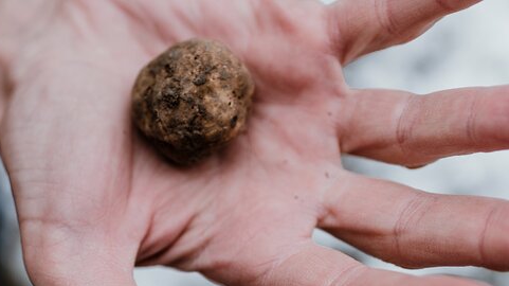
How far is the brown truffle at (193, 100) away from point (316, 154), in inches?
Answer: About 1.3 inches
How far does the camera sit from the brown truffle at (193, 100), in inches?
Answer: About 9.7 inches
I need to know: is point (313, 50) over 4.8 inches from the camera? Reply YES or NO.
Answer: YES
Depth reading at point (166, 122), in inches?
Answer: About 9.6 inches
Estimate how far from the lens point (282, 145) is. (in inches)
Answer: About 10.0 inches
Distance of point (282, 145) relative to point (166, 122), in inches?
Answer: About 1.2 inches
